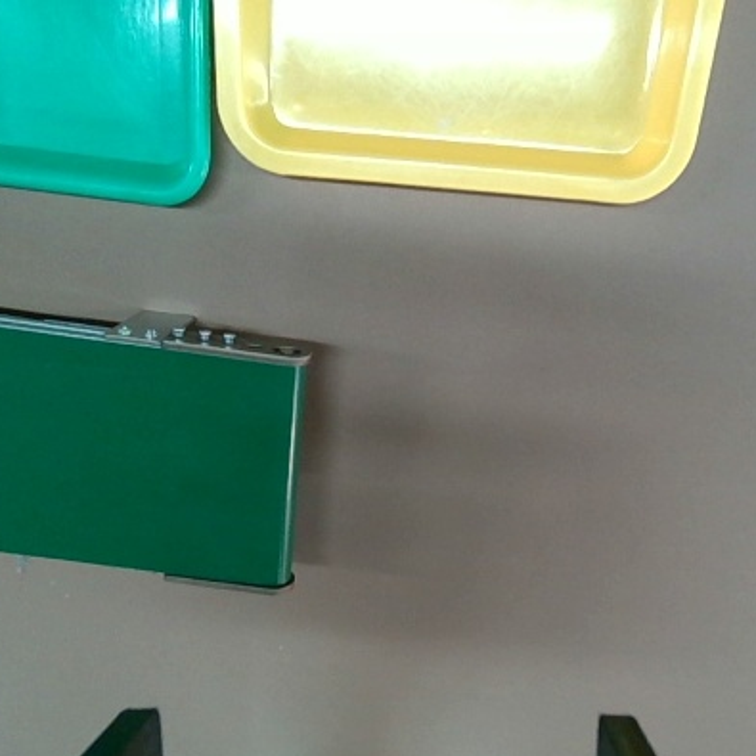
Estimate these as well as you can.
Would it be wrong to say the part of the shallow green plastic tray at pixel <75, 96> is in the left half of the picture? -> No.
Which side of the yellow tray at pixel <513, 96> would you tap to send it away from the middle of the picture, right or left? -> Left.
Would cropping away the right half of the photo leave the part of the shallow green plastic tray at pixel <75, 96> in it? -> Yes.
